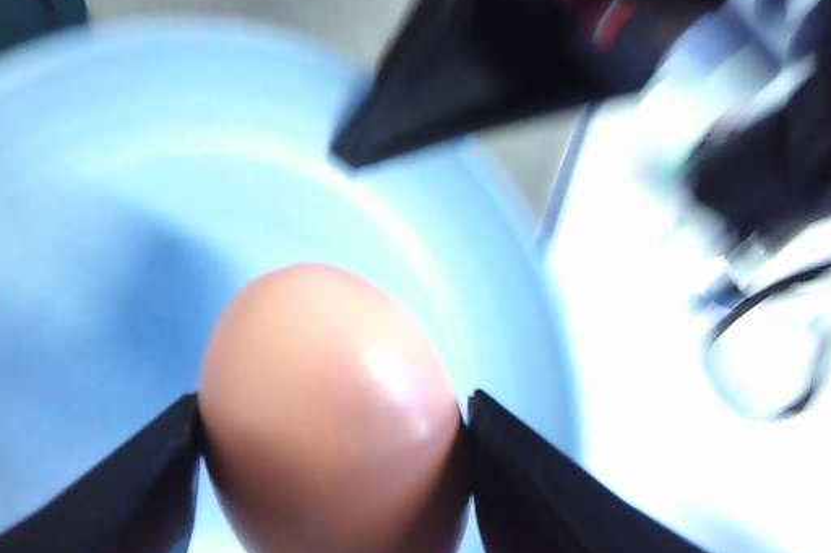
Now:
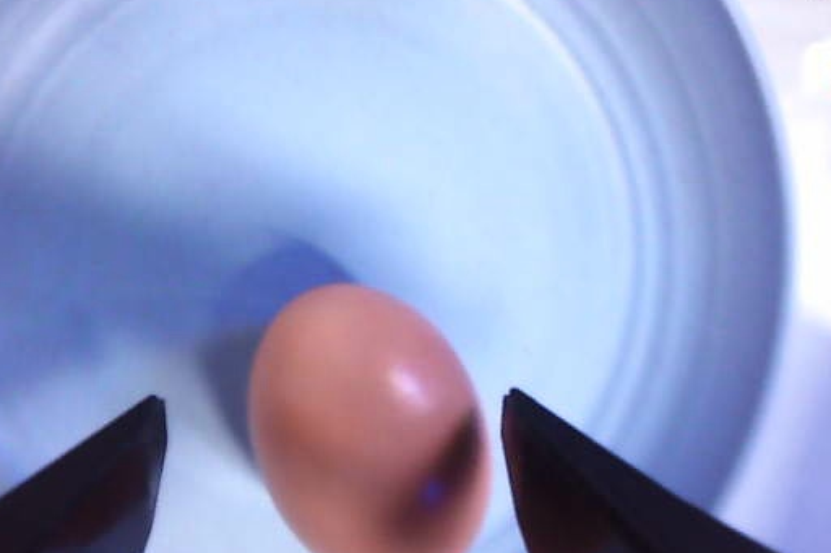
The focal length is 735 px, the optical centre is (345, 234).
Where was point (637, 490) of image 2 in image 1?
on the gripper
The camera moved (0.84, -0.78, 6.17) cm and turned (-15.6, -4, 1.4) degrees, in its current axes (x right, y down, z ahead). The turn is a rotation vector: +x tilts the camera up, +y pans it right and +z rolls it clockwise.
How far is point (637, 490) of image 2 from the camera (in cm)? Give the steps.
Same point in image 1: it moves with the camera, so can't triangulate
Depth ~ 9.1 cm
